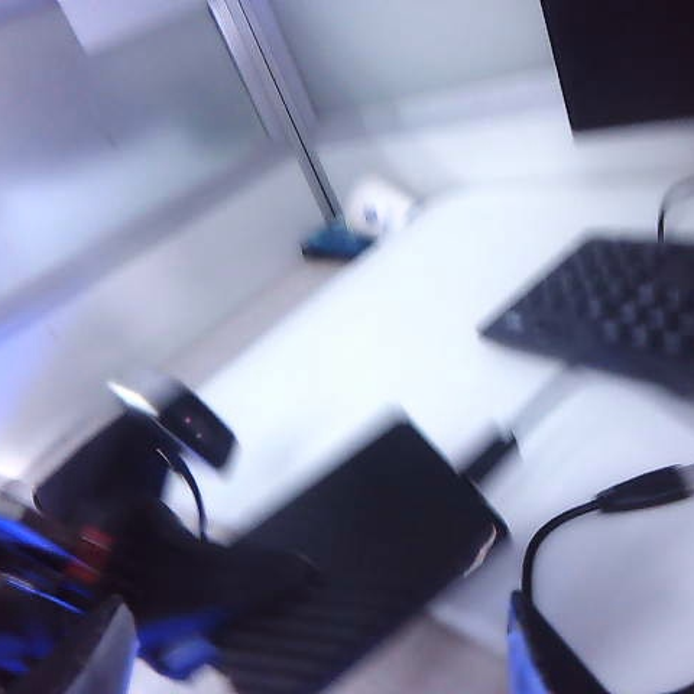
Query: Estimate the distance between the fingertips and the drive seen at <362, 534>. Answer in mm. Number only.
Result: 157
